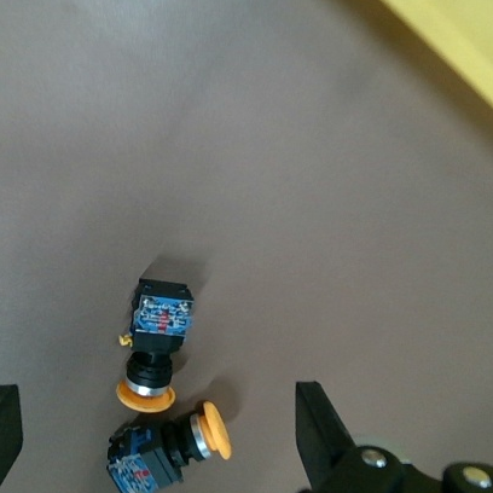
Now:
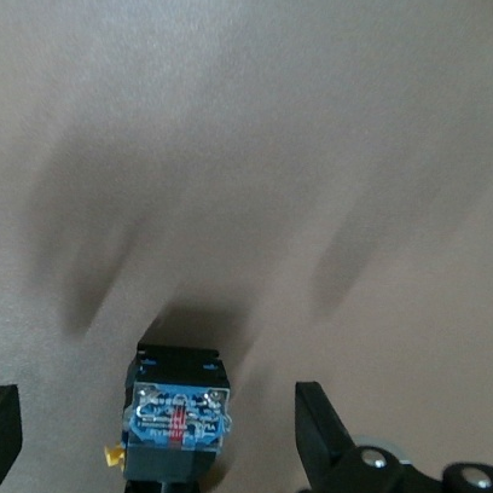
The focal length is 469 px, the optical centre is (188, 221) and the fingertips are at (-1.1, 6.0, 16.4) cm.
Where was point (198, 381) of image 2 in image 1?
[176, 297]
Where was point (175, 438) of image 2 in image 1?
[162, 327]
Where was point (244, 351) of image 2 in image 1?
[202, 284]
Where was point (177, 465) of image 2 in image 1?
[161, 344]
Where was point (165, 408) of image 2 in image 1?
[157, 311]
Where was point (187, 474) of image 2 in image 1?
[167, 349]
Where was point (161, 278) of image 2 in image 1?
[155, 239]
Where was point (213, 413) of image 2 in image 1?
[183, 315]
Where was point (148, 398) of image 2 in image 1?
[148, 304]
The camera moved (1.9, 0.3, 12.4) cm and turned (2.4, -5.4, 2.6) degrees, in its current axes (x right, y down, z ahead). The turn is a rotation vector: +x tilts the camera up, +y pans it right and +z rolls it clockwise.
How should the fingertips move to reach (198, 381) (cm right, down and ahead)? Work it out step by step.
In image 1: (176, 297)
Lens distortion: small
Corrected for the turn = (176, 297) rotated by (-2.4, 5.4, -2.6) degrees = (224, 317)
Parallax in y = 317 - 381 = -64 px
Pixels from centre = 317 - 221 = 96 px
Depth = (focal length * move down - pixels from centre * move ahead) / parallax = (469 * 0.3 - 96 * 12.4) / (-64) = (140.7 - 1190.4) / (-64) = -1049.7 / (-64) = 16.4 cm
Right of the camera = (x - centre x) * depth / focal length = (198 - 188) * 16.4 / 469 = 0.3 cm
Down from the camera = (y - centre y) * depth / focal length = (381 - 221) * 16.4 / 469 = 5.6 cm
From the fingertips = (right, down, depth) - fingertips = (0.3, 5.6, 16.4) - (-1.1, 6.0, 16.4) = (1.4, -0.4, 0.0) cm
Would closing now pinch that exact spot? yes
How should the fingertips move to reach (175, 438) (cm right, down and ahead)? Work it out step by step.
In image 1: (162, 327)
Lens distortion: small
Corrected for the turn = (162, 327) rotated by (-2.4, 5.4, -2.6) degrees = (212, 348)
Parallax in y = 348 - 438 = -90 px
Pixels from centre = 348 - 221 = 127 px
Depth = (focal length * move down - pixels from centre * move ahead) / parallax = (469 * 0.3 - 127 * 12.4) / (-90) = (140.7 - 1574.8) / (-90) = -1434.1 / (-90) = 15.9 cm
Right of the camera = (x - centre x) * depth / focal length = (175 - 188) * 15.9 / 469 = -0.4 cm
Down from the camera = (y - centre y) * depth / focal length = (438 - 221) * 15.9 / 469 = 7.4 cm
From the fingertips = (right, down, depth) - fingertips = (-0.4, 7.4, 15.9) - (-1.1, 6.0, 16.4) = (0.7, 1.4, -0.5) cm
Would closing now pinch that exact spot? maybe
